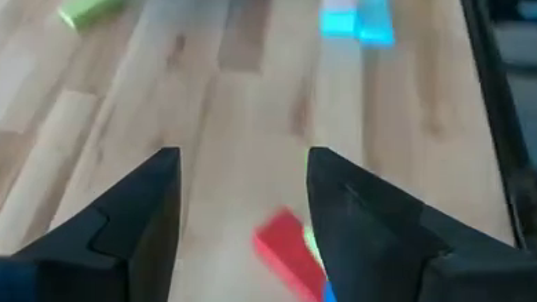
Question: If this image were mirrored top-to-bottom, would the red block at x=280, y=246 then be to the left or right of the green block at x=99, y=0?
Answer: right

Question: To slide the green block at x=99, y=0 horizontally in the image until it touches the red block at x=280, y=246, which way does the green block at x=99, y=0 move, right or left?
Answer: right

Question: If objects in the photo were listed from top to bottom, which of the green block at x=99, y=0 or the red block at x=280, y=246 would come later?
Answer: the red block

